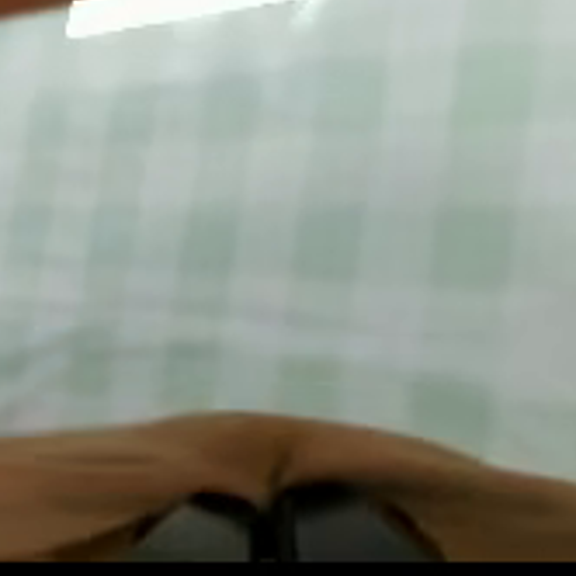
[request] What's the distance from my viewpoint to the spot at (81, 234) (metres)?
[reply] 0.526
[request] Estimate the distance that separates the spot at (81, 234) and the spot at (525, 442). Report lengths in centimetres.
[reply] 31.4
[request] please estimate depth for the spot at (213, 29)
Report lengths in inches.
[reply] 19.7
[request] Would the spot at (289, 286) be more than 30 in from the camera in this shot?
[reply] no
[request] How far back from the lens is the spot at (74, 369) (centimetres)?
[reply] 50.6
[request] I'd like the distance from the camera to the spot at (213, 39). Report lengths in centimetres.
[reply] 49.8
